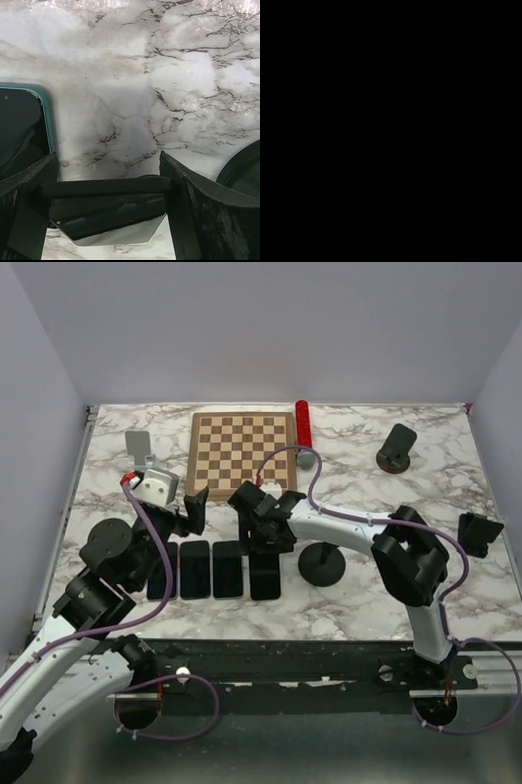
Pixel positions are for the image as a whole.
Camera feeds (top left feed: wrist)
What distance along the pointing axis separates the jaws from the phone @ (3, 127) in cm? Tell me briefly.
2.6 cm along the approach axis.
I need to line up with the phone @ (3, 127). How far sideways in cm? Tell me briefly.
About 8.1 cm to the left.
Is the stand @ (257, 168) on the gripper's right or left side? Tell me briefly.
Should be right.
